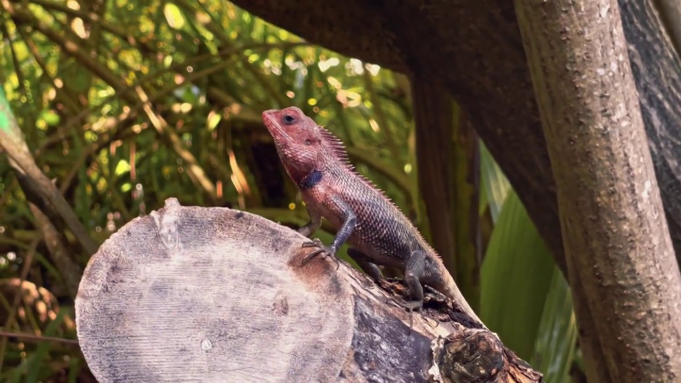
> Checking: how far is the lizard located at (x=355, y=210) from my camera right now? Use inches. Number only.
17.3
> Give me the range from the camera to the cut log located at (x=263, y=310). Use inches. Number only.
13.7
